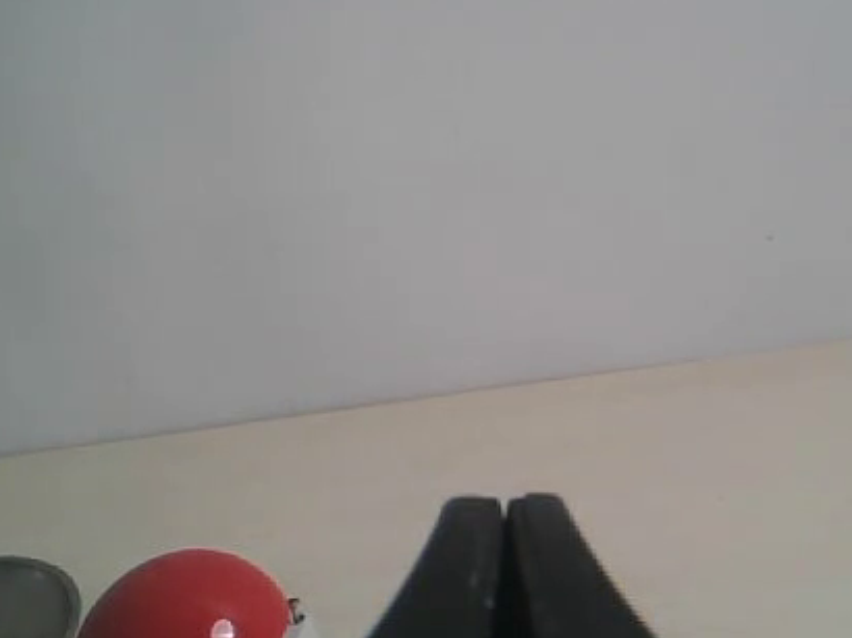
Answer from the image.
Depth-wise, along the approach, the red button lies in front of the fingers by 9 inches.
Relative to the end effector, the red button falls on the left.
